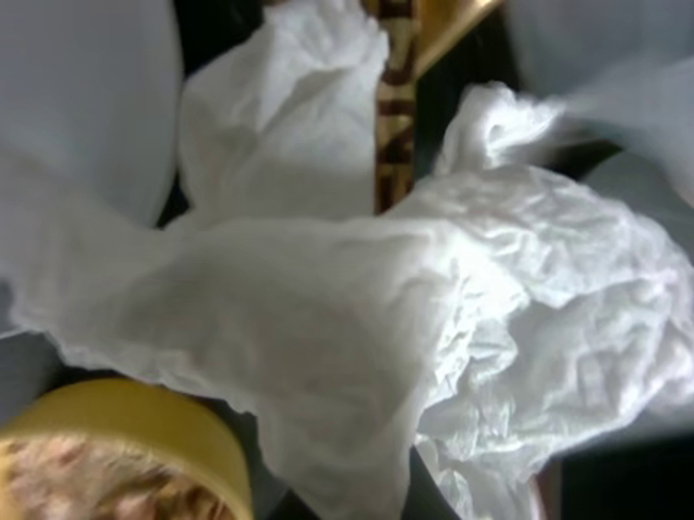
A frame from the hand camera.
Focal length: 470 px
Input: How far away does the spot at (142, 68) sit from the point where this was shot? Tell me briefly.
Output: Looks like 14.6 cm.
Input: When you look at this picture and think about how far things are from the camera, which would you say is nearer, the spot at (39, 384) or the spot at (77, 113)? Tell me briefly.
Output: The spot at (77, 113) sits closer.
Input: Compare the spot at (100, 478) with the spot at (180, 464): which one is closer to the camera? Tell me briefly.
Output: The spot at (180, 464).
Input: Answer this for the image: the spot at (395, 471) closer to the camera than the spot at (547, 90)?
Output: Yes.
